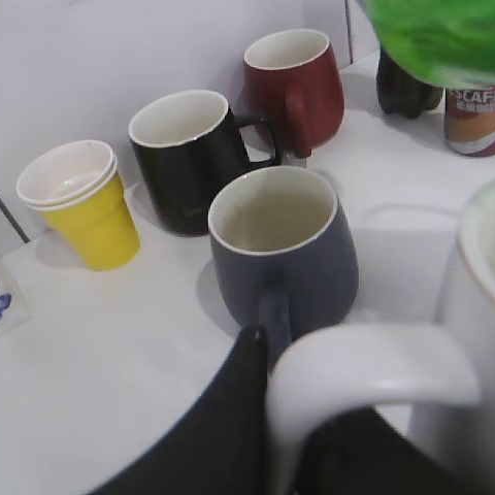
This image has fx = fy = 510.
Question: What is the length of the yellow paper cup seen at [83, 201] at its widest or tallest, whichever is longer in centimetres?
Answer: That's around 9.9 cm.

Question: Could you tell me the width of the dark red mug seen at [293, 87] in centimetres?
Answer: Around 8.6 cm across.

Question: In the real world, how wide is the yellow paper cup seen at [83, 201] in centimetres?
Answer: Probably around 5.9 cm.

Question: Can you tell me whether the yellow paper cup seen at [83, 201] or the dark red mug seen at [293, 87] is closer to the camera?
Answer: The yellow paper cup sits closer.

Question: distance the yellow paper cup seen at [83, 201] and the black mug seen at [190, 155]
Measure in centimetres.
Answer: 8.2 cm or so.

